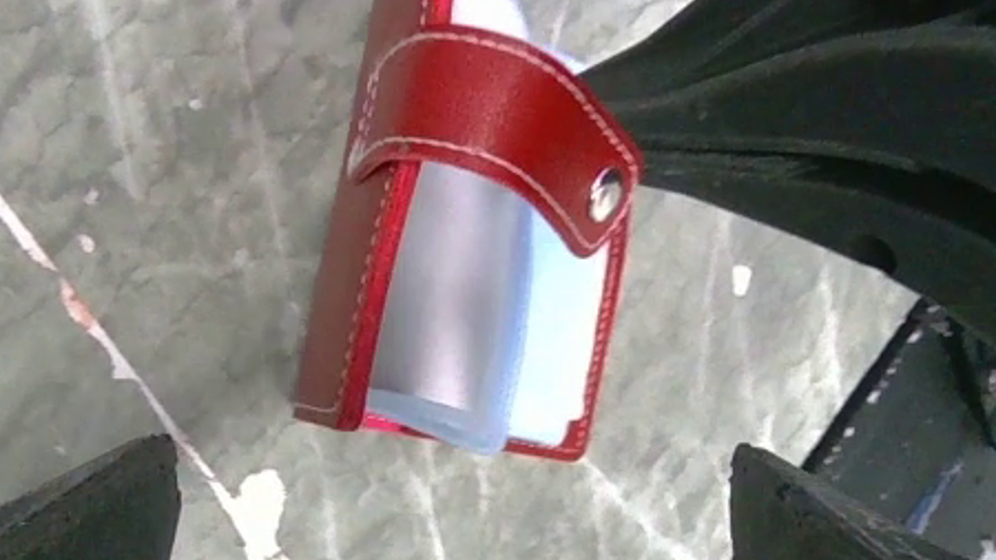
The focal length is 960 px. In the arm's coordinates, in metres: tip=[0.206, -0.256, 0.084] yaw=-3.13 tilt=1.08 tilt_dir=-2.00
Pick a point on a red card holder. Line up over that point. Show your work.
Red card holder: at (474, 105)
Where the gripper would land: (249, 437)
Offset right in the image: about -0.003 m
Offset up in the image: about 0.053 m
Image right, in the arm's axes = (cos(yaw), sin(yaw)) = (cos(-3.13), sin(-3.13)) = (-1.000, -0.012)
Image up, in the arm's axes = (-sin(yaw), cos(yaw)) = (0.012, -1.000)
Move = offset right * image right + offset up * image up = -0.003 * (-1.000, -0.012) + 0.053 * (0.012, -1.000) = (0.004, -0.053) m
New position = tip + move = (0.206, -0.256) + (0.004, -0.053) = (0.210, -0.309) m
Length of the move = sqrt(0.004^2 + (-0.053)^2) = 0.053 m
Lined up before the move (within 0.02 m)? 0.053 >= 0.02, so no
